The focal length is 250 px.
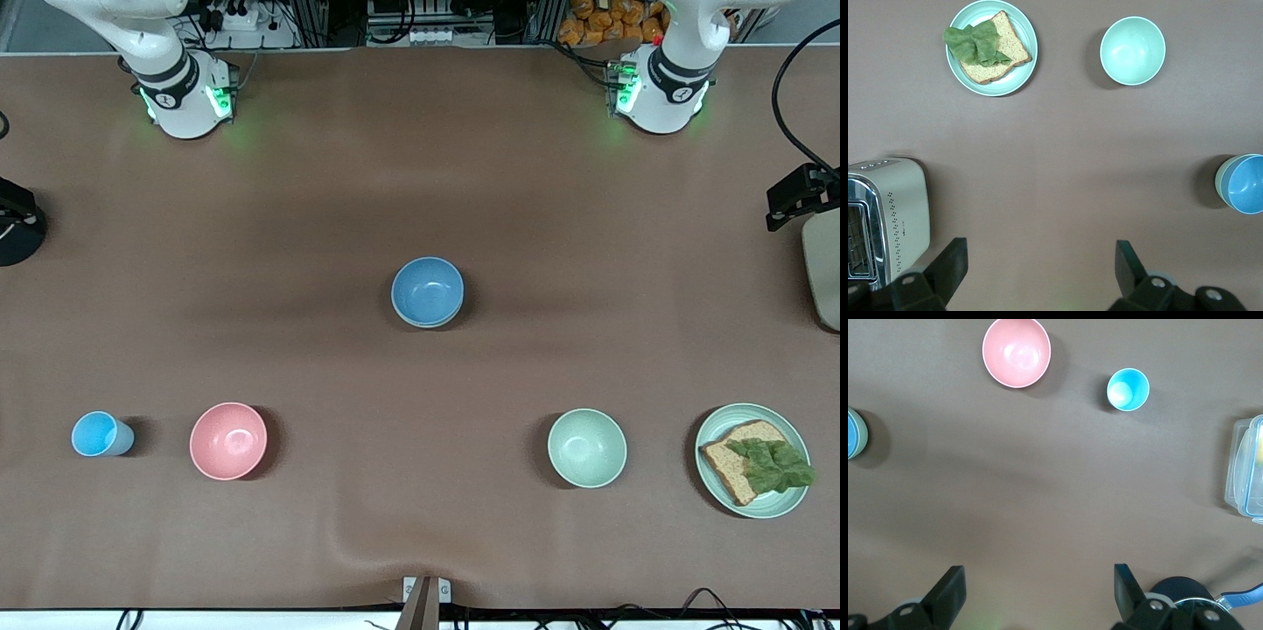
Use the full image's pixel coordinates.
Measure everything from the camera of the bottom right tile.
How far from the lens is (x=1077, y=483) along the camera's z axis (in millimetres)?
593

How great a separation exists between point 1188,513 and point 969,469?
529mm

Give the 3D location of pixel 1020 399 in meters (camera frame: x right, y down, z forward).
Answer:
(-0.077, -0.168, 0.562)

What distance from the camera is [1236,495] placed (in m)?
0.529

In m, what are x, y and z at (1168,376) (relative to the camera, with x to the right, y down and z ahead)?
(0.240, -0.207, 0.531)

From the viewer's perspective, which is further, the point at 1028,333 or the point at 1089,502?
the point at 1089,502

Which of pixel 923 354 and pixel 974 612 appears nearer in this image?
pixel 923 354

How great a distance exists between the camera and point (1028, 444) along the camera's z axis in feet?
1.910

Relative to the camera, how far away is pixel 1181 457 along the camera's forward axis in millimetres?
564

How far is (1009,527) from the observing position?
0.627m

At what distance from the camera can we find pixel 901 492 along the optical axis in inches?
24.79

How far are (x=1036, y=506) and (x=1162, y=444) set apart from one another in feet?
1.061

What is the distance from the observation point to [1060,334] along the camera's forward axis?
52.9 centimetres

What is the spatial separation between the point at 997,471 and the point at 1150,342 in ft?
1.426

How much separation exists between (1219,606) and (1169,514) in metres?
0.215

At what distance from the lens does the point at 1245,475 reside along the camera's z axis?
1.655ft

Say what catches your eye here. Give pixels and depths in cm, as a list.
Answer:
- black pot [1179, 588]: 59.1 cm

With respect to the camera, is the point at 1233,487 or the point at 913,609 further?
the point at 1233,487
